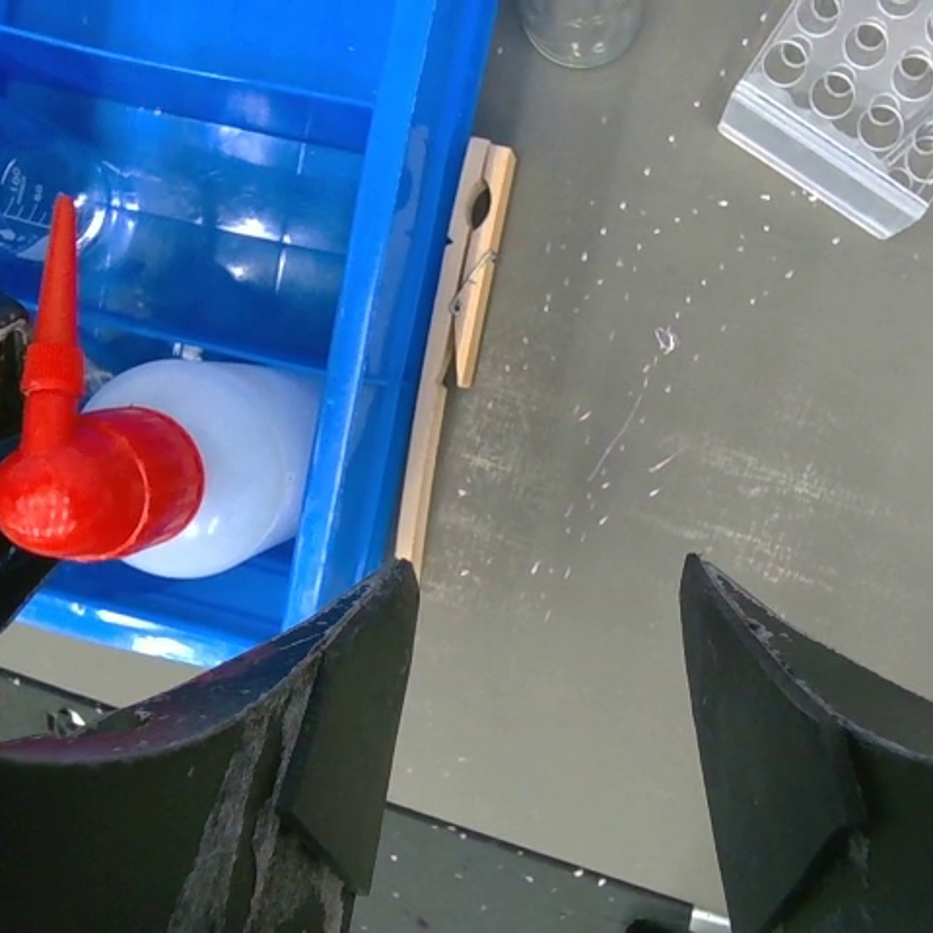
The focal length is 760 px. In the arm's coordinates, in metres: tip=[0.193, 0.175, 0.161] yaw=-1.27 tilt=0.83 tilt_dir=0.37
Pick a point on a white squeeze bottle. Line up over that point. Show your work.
White squeeze bottle: pixel (175, 477)
Where the gripper would land: (580, 509)
Error right in the picture ≈ -0.094 m
Error up in the picture ≈ 0.017 m
Picture right, in the arm's axes = (cos(yaw), sin(yaw)) = (cos(-1.27), sin(-1.27)) = (0.296, -0.955)
Picture up, in the arm's axes = (-sin(yaw), cos(yaw)) = (0.955, 0.296)
Move = error right × picture right + error up × picture up = -0.094 × (0.296, -0.955) + 0.017 × (0.955, 0.296) = (-0.012, 0.095) m
Target = tip + move = (0.193, 0.175) + (-0.012, 0.095) = (0.181, 0.270) m
Distance to move = √((-0.012)² + 0.095²) = 0.096 m
Lined up already (within 0.02 m)? 0.096 ≥ 0.02, so no
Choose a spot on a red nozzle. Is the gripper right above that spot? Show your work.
Red nozzle: pixel (98, 484)
Where the gripper would land: (580, 509)
Error right in the picture ≈ -0.099 m
Error up in the picture ≈ 0.016 m
Picture right, in the arm's axes = (cos(yaw), sin(yaw)) = (cos(-1.27), sin(-1.27)) = (0.296, -0.955)
Picture up, in the arm's axes = (-sin(yaw), cos(yaw)) = (0.955, 0.296)
Move = error right × picture right + error up × picture up = -0.099 × (0.296, -0.955) + 0.016 × (0.955, 0.296) = (-0.014, 0.099) m
Target = tip + move = (0.193, 0.175) + (-0.014, 0.099) = (0.179, 0.274) m
Distance to move = √((-0.014)² + 0.099²) = 0.100 m
Lined up (within 0.02 m)? 0.100 ≥ 0.02, so no
